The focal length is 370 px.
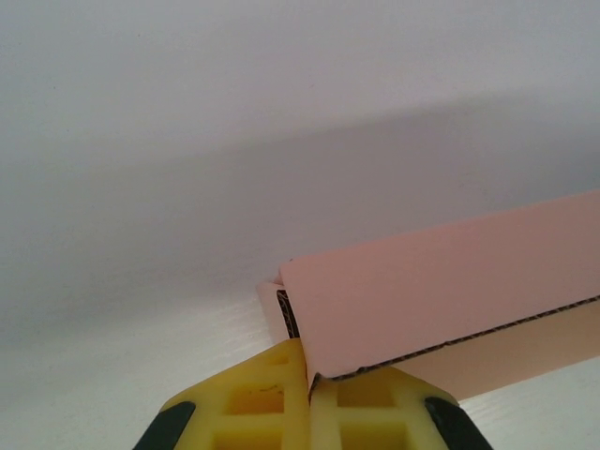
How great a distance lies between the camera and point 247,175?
0.642 feet

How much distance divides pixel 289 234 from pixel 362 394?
12.8 cm

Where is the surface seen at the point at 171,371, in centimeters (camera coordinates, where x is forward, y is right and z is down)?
(17.8, -6.1, 7.1)

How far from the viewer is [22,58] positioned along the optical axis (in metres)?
0.183

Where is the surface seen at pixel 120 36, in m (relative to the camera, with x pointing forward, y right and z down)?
(0.193, -0.093, -0.100)

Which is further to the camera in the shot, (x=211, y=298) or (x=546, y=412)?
(x=546, y=412)

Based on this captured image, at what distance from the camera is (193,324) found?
0.182 meters

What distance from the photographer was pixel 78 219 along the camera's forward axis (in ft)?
0.586

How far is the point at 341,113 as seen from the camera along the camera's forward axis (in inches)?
8.24

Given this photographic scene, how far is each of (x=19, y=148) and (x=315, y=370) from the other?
0.187 m

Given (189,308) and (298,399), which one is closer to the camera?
(298,399)

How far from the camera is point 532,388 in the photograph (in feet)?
0.687

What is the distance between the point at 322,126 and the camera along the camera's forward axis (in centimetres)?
20.6

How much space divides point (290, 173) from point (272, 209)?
2.2cm

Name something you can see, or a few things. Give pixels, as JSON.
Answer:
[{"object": "paper box", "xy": [442, 291]}]

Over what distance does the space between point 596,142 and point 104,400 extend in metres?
0.325

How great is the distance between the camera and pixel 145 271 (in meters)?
0.181

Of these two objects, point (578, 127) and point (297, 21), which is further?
point (578, 127)
